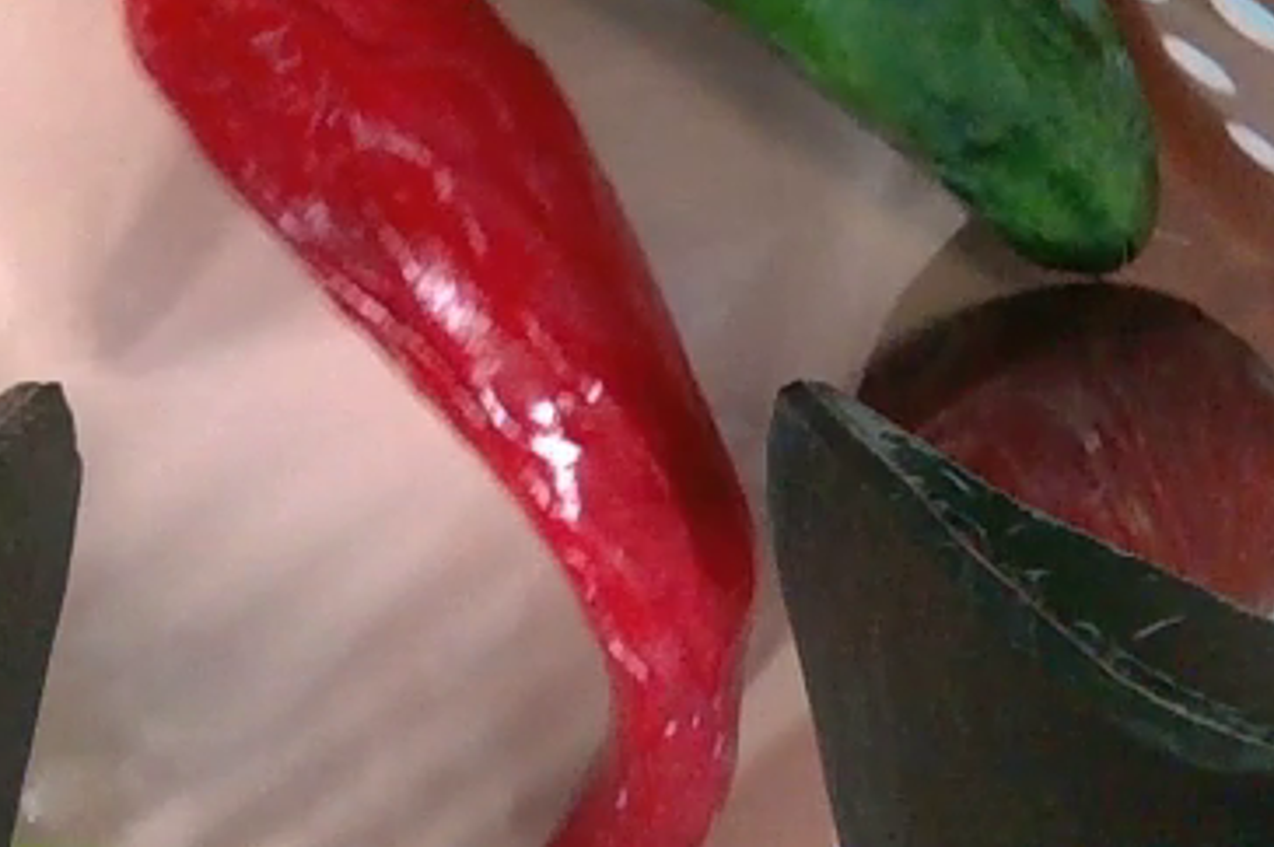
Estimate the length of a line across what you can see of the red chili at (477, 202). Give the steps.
Actual size ≈ 2.7 cm
Edges: (316, 277), (590, 151)
Size in the image = sqrt((590 - 316)^2 + (277 - 151)^2) = 302 px
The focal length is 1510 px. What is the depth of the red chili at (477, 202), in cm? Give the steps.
Depth = focal length * actual size / size in the image = 1510 * 2.7 / 302 = 13.5 cm
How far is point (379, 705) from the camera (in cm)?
19.0
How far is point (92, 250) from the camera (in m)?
0.153
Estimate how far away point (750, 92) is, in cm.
16.3
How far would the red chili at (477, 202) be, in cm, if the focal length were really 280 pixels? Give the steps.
Depth = focal length * actual size / size in the image = 280 * 2.7 / 302 = 2.5 cm
